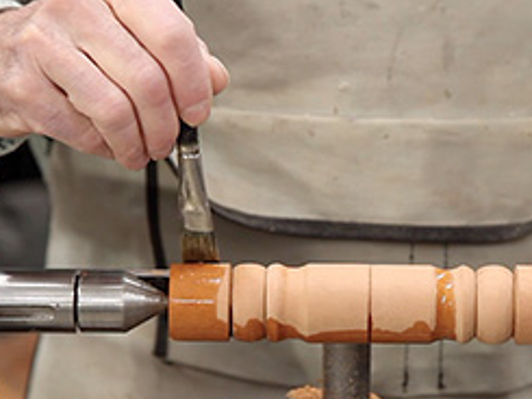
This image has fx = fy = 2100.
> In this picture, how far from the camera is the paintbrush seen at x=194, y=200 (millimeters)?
About 837 mm
